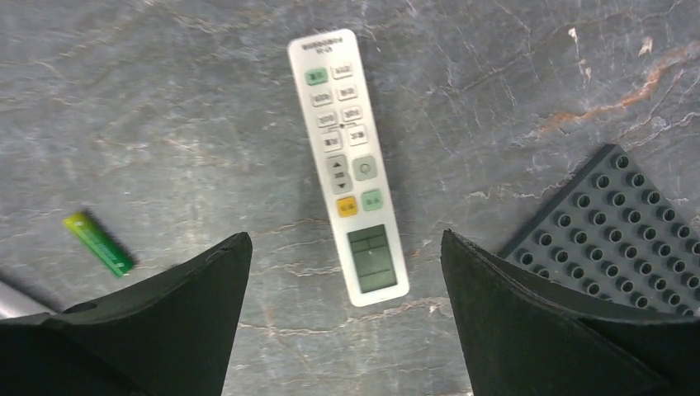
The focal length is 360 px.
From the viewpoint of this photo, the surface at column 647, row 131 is 22.3 cm away.
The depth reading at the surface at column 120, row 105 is 19.4 cm.
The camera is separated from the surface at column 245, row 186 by 20.7 cm.
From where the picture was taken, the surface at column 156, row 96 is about 19.5 cm away.
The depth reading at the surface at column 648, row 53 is 21.4 cm.
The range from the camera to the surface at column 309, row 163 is 20.8 cm.
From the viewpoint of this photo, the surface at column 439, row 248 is 22.4 cm away.
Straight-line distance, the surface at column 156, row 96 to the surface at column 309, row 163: 9.1 cm.
